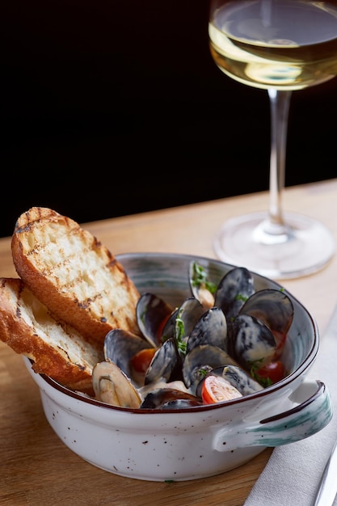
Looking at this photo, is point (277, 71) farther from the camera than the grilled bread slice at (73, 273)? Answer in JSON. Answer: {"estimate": true}
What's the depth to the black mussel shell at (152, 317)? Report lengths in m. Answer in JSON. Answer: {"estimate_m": 0.727}
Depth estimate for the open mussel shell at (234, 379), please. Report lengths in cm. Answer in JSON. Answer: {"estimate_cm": 63.5}
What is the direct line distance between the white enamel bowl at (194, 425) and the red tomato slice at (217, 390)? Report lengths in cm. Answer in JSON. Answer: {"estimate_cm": 2.4}
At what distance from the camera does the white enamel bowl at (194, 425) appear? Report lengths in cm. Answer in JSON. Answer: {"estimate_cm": 60.9}
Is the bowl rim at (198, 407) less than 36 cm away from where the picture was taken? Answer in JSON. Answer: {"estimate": false}
